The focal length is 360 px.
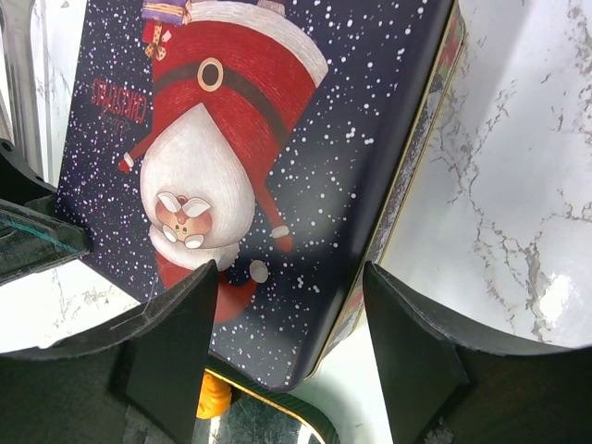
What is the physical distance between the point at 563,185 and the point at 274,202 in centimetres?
11.3

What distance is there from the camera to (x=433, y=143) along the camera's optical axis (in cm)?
16.3

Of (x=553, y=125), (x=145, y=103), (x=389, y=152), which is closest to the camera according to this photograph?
(x=389, y=152)

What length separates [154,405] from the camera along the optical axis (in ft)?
0.268

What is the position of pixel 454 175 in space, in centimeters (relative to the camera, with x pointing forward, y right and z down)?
(15.9, 7.1, -2.1)

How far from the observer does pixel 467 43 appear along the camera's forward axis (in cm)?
15.1

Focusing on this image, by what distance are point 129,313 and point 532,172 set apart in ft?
0.507

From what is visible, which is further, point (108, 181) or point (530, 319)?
point (108, 181)

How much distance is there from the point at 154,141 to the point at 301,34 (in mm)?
79

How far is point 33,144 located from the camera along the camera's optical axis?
32.6 centimetres

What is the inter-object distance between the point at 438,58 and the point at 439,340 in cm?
8.9

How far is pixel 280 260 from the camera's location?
13.6 centimetres

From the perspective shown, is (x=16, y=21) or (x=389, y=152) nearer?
(x=389, y=152)

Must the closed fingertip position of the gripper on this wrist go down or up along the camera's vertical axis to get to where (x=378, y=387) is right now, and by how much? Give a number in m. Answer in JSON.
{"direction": "down", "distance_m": 0.065}

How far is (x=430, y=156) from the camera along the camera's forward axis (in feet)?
0.537

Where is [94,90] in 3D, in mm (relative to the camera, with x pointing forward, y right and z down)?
(177, -98, -65)

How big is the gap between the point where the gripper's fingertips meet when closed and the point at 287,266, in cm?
1.4

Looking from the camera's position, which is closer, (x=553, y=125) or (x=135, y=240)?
(x=553, y=125)

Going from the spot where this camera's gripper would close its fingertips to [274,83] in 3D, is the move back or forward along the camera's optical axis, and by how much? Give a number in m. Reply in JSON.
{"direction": "back", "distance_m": 0.019}

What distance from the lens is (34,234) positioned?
0.596 feet

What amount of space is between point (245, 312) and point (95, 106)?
0.126m

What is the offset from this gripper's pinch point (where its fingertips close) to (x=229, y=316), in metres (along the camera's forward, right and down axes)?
(0.002, -0.025, 0.018)

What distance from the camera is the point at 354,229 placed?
0.406 ft

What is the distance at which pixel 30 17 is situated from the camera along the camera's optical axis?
314 mm

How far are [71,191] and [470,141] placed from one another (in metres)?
0.201

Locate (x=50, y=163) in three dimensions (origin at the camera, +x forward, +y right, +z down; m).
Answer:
(0.336, -0.229, -0.056)

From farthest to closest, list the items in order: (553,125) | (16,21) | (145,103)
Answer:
(16,21), (145,103), (553,125)
